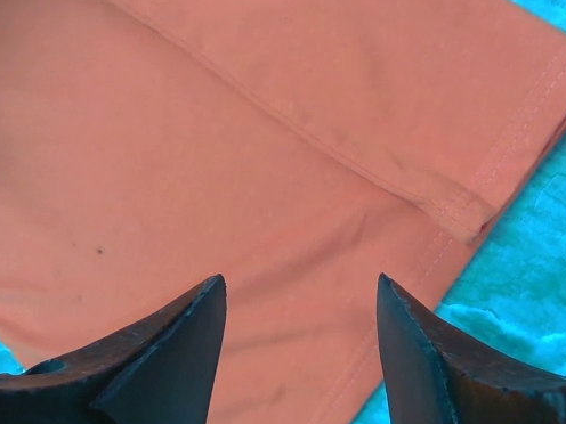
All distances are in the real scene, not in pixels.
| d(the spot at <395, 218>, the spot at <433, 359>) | 14 cm |
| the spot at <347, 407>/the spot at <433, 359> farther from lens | The spot at <347, 407> |
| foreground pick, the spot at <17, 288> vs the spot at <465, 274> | The spot at <465, 274> |
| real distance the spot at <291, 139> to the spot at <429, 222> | 8 cm |
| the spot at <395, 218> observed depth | 22 cm |
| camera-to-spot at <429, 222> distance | 21 cm |
